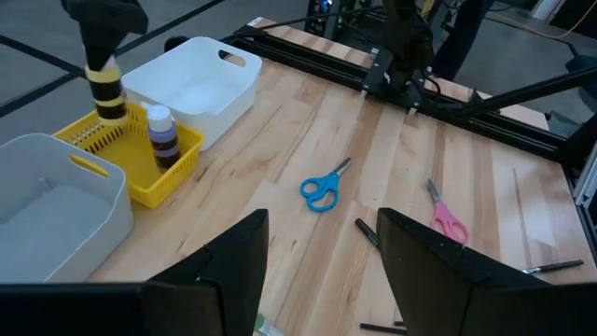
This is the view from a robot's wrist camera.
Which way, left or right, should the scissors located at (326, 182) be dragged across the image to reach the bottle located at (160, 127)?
left
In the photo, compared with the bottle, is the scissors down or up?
down
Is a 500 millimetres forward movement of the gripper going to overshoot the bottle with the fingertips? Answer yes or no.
yes
